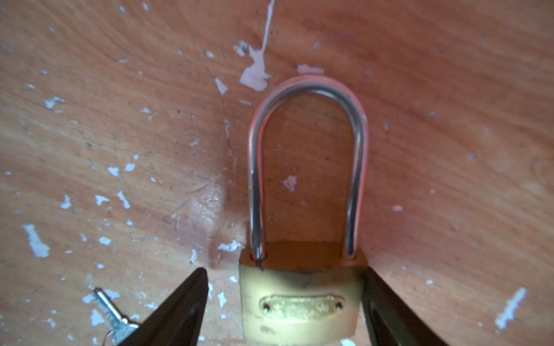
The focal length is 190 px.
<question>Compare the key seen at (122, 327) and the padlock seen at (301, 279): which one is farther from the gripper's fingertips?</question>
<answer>key</answer>
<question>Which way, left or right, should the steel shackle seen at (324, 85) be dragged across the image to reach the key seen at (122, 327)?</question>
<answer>left</answer>
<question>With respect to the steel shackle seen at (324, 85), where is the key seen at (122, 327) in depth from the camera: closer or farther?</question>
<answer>farther</answer>
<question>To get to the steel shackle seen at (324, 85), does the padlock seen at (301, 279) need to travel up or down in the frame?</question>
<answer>up</answer>
